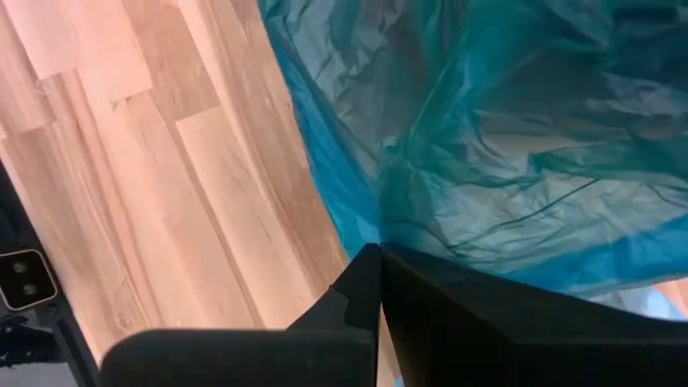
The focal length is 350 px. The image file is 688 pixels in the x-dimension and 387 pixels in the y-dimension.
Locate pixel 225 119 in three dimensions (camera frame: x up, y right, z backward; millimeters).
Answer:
(69, -108, -312)

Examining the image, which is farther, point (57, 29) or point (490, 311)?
point (57, 29)

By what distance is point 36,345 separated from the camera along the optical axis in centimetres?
28.9

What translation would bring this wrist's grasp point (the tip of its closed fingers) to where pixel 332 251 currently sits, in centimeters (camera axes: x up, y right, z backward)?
(-3.2, -2.2, -21.2)

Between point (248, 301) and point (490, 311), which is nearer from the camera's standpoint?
point (490, 311)

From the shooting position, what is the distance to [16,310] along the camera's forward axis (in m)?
0.248

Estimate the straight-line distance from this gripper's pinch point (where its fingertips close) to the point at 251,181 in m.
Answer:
0.228

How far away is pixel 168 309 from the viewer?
30.4 centimetres

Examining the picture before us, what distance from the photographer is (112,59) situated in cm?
30.1

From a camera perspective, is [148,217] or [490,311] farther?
[148,217]

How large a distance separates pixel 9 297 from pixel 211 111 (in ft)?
0.664

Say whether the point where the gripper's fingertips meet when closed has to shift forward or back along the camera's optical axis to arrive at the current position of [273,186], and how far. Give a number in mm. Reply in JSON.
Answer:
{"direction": "forward", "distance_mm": 207}

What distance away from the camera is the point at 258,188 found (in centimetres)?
31.4

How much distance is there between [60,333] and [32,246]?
0.078 meters

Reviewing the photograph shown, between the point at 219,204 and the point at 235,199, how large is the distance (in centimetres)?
1.5

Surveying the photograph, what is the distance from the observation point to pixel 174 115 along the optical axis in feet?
1.006

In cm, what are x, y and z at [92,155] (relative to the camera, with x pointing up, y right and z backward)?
(3.6, -21.9, -29.8)

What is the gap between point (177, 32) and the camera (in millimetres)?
308

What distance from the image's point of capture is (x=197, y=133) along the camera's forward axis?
12.15 inches

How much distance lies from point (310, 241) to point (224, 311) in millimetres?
98

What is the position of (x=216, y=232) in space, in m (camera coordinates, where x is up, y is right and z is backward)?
(-0.032, -0.115, -0.309)

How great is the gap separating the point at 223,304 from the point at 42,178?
187 millimetres

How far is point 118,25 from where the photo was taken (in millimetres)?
302

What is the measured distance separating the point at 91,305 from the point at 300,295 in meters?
0.179

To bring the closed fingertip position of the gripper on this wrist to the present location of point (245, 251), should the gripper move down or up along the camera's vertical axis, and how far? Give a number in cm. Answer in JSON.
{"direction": "down", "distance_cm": 3.0}
